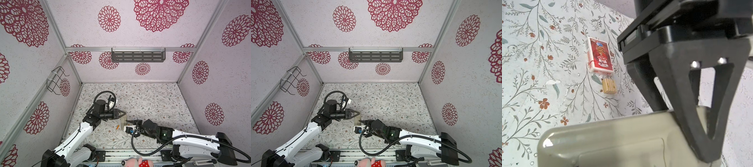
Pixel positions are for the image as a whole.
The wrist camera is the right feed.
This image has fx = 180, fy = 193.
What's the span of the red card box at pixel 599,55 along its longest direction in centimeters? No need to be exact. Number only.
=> 9
